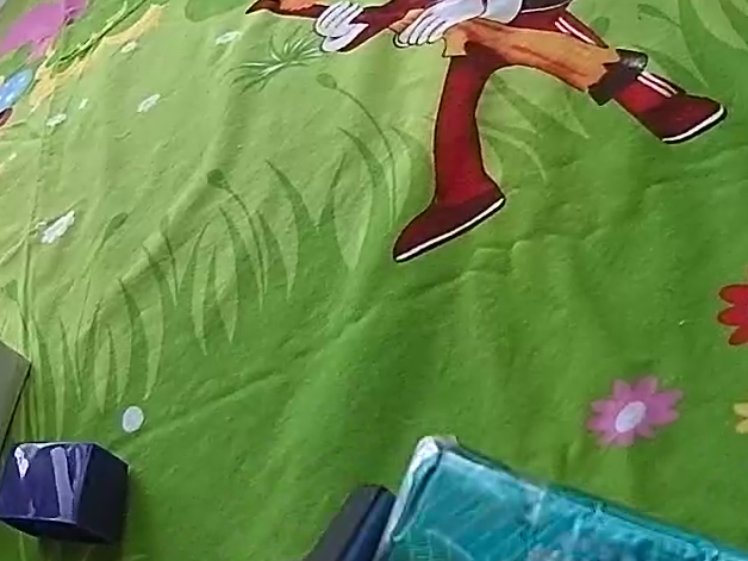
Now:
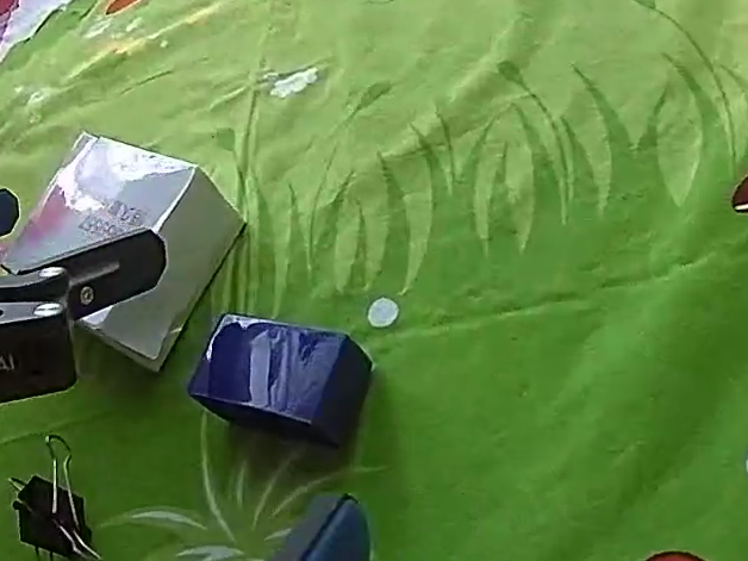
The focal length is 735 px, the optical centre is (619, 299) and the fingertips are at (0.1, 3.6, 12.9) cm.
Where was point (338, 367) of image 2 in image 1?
[92, 473]
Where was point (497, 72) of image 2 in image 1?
[206, 182]
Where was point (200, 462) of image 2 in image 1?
out of view
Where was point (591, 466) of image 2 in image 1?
[296, 522]
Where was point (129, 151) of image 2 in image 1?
out of view
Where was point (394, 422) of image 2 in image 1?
[150, 513]
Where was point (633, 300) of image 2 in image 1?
[315, 366]
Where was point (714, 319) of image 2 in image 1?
[382, 368]
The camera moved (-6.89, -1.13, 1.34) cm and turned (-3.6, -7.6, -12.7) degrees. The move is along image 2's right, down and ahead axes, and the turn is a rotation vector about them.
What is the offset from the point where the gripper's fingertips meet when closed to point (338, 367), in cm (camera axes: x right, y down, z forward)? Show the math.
In image 1: (92, 473)
Lens distortion: too large to triangulate
Depth by eye: about 18.9 cm
Right of the camera: about -7.6 cm
Down from the camera: about 1.9 cm
From the fingertips = (right, down, depth) - fingertips = (-7.6, 1.9, 18.9) - (0.1, 3.6, 12.9) = (-7.7, -1.7, 6.0) cm
Would the fingertips close on that exact spot? no
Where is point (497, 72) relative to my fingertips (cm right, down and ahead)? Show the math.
In image 1: (206, 182)
Lens distortion: too large to triangulate
Depth by eye: about 25.9 cm
Right of the camera: about -4.5 cm
Down from the camera: about -8.4 cm
From the fingertips = (right, down, depth) - fingertips = (-4.5, -8.4, 25.9) - (0.1, 3.6, 12.9) = (-4.6, -12.0, 13.0) cm
Would the fingertips close on that exact spot? no
